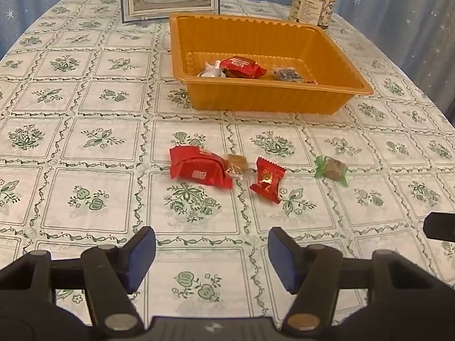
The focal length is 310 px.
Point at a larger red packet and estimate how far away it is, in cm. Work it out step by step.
Pixel: (198, 165)
Edge pixels: (170, 159), (225, 170)
Size in pixels = √((225 − 170)² + (170 − 159)²) = 56 px
Physical size ≈ 5.6 cm
Depth = focal length × physical size ÷ size in pixels = 310 × 5.6 ÷ 56 = 31.0 cm
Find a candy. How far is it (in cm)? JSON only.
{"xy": [270, 173], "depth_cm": 31.2}
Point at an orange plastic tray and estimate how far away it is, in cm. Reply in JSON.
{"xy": [203, 39], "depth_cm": 49.2}
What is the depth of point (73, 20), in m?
0.572
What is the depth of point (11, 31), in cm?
79.3
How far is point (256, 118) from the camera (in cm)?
40.1
